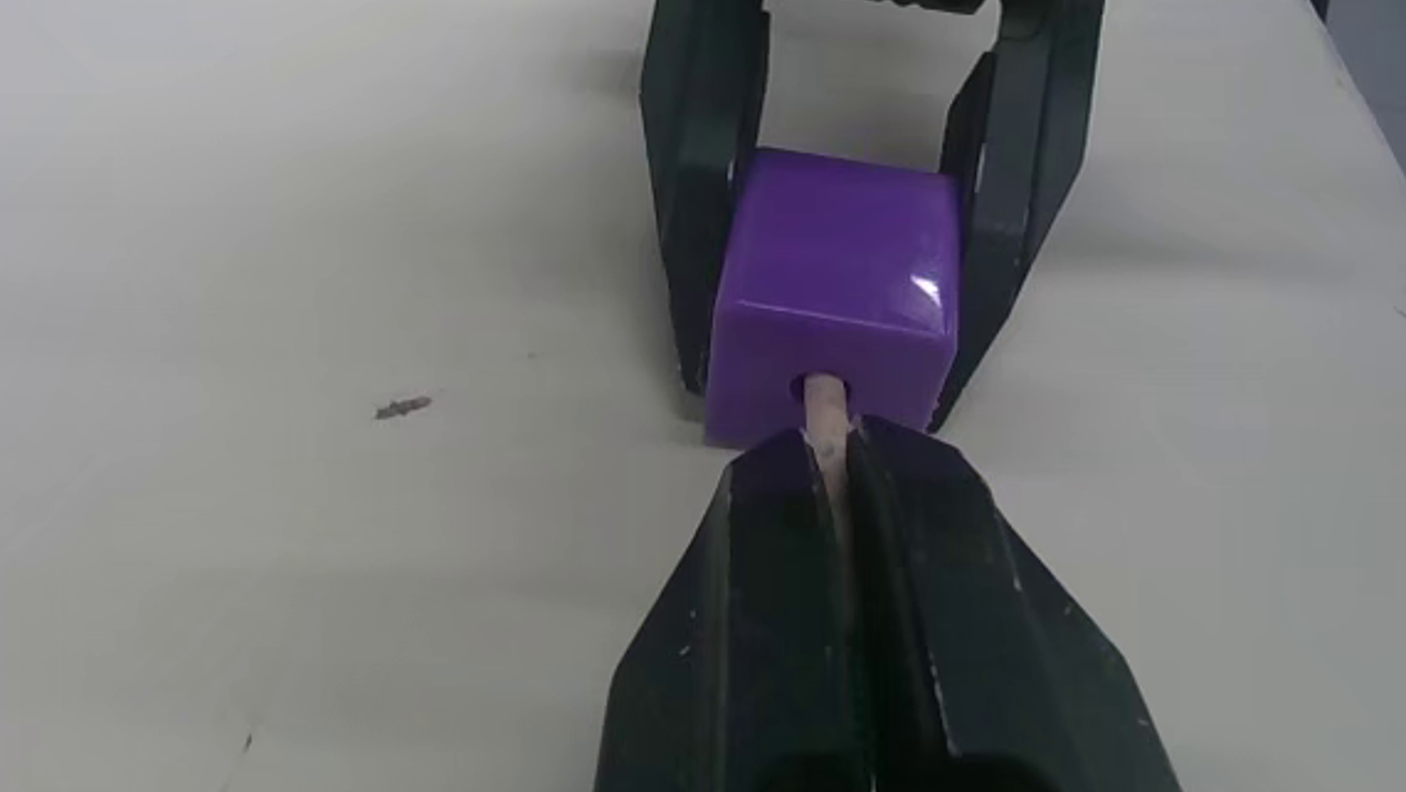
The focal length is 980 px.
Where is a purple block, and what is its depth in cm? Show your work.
Position in the image: (839, 270)
Edges: (718, 294), (956, 316)
Span in pixels = sqrt((956 - 718)^2 + (316 - 294)^2) = 239 px
Real span: about 2.8 cm
Distance = focal length * real span / span in pixels = 980 * 2.8 / 239 = 11.5 cm
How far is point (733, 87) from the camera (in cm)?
12.6
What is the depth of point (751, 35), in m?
0.13
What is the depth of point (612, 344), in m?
0.13
